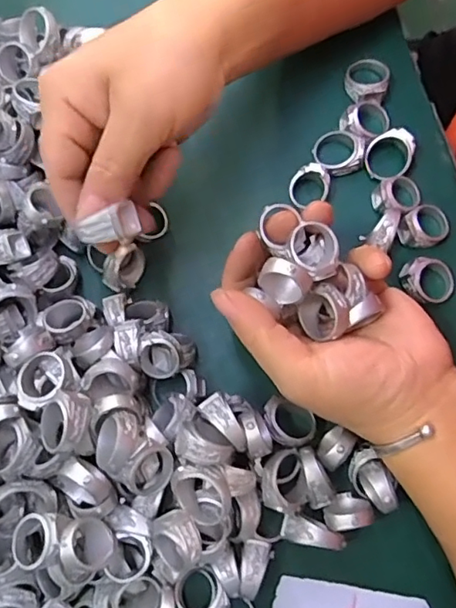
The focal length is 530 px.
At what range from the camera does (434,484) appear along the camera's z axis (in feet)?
0.78

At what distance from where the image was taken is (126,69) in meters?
0.22

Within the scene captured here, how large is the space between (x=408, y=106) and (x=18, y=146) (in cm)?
23.4

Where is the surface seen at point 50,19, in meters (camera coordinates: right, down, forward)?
(-0.104, -0.166, 0.311)

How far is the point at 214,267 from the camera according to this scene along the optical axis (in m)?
0.32

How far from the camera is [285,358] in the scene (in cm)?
22.9

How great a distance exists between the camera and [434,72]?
0.47 m

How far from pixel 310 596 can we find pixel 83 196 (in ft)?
0.74

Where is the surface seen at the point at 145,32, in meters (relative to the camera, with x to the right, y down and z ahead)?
(-0.035, -0.116, 0.227)

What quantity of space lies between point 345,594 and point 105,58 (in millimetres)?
277

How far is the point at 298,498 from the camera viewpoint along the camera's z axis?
0.27 meters

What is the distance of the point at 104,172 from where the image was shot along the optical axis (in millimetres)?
228

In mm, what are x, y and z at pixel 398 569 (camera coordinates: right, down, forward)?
(90, 140, 279)

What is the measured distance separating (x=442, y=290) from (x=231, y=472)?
156 mm

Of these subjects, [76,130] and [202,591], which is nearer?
[76,130]

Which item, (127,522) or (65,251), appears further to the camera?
(65,251)

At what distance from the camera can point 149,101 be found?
8.67 inches

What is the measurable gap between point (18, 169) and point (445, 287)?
251mm

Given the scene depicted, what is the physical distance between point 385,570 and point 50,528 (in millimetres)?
173

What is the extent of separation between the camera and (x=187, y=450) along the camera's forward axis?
0.801 ft

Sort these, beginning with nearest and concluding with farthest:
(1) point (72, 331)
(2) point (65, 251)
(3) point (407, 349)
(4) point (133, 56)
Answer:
(4) point (133, 56), (3) point (407, 349), (1) point (72, 331), (2) point (65, 251)

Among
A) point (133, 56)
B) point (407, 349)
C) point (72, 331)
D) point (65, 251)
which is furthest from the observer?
point (65, 251)

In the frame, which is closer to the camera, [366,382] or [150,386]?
[366,382]
